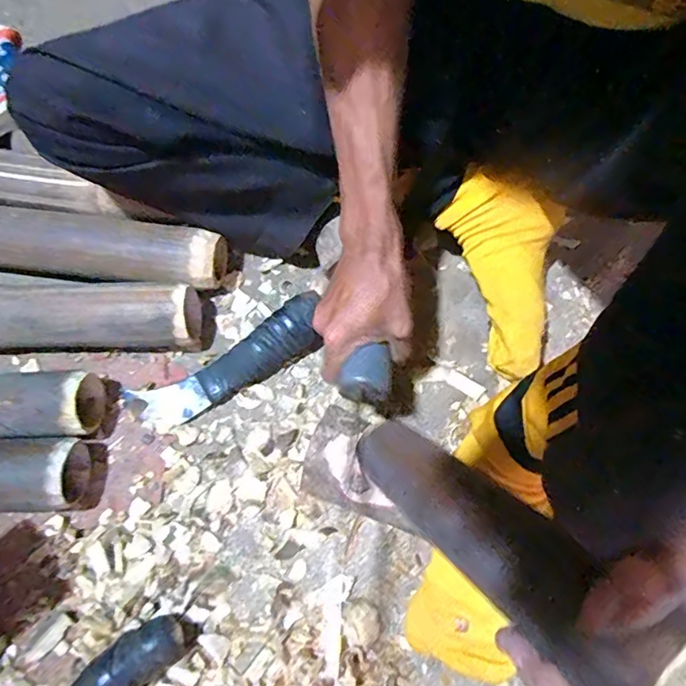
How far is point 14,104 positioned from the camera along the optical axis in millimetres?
373

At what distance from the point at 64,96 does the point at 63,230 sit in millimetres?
155

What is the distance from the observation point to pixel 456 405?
1.600 feet

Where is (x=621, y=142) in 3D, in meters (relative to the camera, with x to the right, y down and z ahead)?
(0.237, -0.170, 0.441)

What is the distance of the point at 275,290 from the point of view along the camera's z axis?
0.531 m

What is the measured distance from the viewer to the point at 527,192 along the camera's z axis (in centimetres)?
45.9

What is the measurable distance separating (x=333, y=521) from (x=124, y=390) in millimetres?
228

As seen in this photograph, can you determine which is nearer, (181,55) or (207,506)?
(181,55)

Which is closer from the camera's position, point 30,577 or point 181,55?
point 181,55

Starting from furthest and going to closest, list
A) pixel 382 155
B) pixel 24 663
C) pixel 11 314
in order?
1. pixel 11 314
2. pixel 24 663
3. pixel 382 155

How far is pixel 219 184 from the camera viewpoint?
43.2cm

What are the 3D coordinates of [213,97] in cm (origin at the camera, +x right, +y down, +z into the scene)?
(-9.8, -18.7, 39.3)

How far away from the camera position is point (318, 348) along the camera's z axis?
51.0cm

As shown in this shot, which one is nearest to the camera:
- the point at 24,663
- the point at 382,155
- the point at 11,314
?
the point at 382,155

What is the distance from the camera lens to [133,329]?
46.7cm

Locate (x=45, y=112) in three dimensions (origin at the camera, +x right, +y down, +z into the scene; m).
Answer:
(-0.212, -0.164, 0.370)

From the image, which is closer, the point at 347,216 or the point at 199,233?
the point at 347,216

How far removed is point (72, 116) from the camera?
1.214 feet

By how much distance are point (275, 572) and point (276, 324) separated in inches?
8.52

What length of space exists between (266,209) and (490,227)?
0.659 ft

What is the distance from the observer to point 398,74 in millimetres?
353

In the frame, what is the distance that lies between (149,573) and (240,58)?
41.5 cm

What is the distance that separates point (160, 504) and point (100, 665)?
0.120 metres
